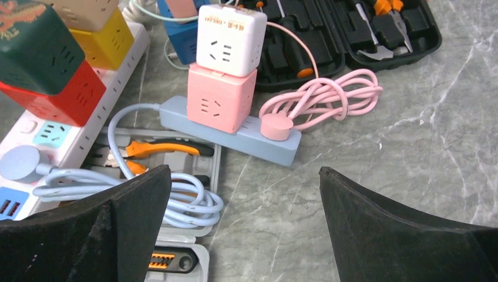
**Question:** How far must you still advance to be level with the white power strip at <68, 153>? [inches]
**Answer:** 3.2 in

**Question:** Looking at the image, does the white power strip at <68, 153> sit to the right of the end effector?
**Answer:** no

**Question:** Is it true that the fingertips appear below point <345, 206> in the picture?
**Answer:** no

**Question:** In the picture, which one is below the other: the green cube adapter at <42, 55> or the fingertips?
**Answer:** the fingertips

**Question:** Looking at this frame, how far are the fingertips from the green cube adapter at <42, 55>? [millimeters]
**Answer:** 197 mm

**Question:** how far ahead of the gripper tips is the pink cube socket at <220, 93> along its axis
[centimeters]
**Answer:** 12.0 cm

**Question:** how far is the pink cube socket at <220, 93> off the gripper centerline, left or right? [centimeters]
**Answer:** left 2.8 cm

